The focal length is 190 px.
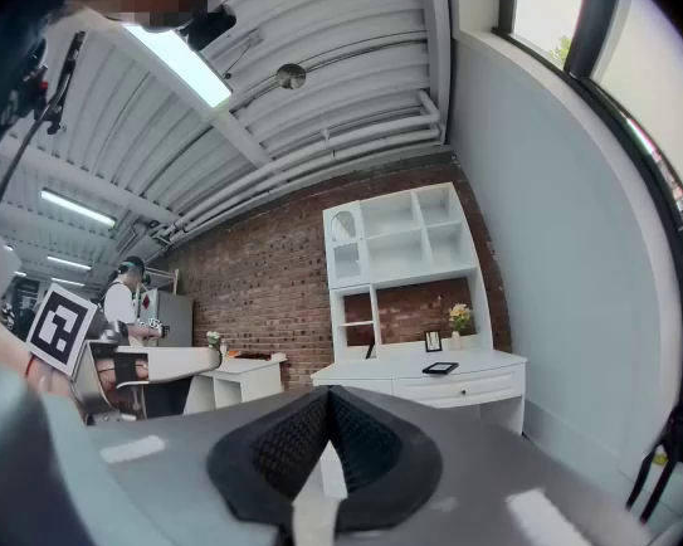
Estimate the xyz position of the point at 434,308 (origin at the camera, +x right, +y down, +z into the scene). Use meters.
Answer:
(0.691, 0.255, 1.319)

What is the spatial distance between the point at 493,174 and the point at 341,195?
1283 millimetres

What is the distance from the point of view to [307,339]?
1.539m

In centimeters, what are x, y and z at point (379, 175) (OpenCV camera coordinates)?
(36.7, -94.4, 174.6)

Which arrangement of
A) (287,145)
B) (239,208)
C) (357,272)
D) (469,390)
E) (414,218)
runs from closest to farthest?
(469,390) → (357,272) → (414,218) → (287,145) → (239,208)

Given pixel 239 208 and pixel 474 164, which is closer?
pixel 474 164

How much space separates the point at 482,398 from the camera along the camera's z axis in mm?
580

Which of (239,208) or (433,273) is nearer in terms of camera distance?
(433,273)

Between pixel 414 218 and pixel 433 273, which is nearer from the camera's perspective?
pixel 433 273

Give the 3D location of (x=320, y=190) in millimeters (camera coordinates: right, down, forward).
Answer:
(-215, -860, 1909)

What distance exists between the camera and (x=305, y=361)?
1489 millimetres

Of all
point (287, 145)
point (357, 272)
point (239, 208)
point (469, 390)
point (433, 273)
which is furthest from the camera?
point (239, 208)

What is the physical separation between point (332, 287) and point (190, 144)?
2142mm

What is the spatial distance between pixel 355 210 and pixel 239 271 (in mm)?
1443

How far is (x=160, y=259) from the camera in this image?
278.3cm

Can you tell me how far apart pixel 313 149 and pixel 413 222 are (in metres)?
1.039

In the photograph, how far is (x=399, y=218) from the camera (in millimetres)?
1479

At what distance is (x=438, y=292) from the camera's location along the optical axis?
1340mm

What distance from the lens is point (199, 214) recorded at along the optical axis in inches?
83.29

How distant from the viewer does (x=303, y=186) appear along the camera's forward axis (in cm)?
198.6

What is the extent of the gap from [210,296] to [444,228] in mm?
2516

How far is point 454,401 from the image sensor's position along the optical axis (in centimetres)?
60.9

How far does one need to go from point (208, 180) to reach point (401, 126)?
2.250 m
